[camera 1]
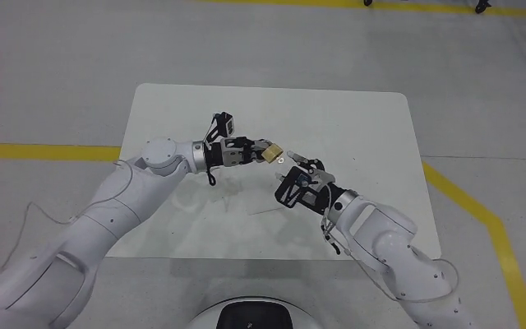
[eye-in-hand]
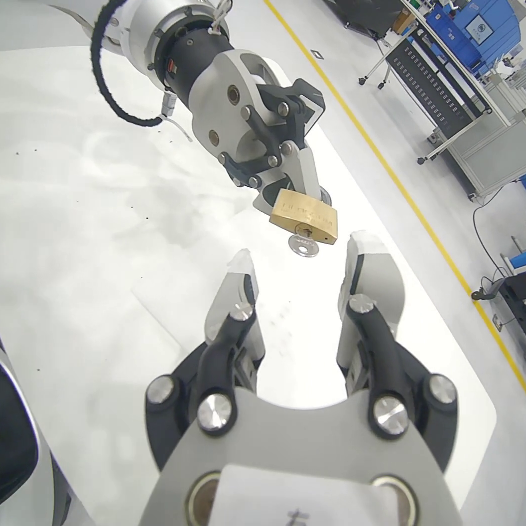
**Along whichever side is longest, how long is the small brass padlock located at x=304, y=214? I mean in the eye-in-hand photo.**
About 1.8 in, I think.

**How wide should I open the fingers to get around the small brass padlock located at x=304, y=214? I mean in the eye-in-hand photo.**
1.1 in

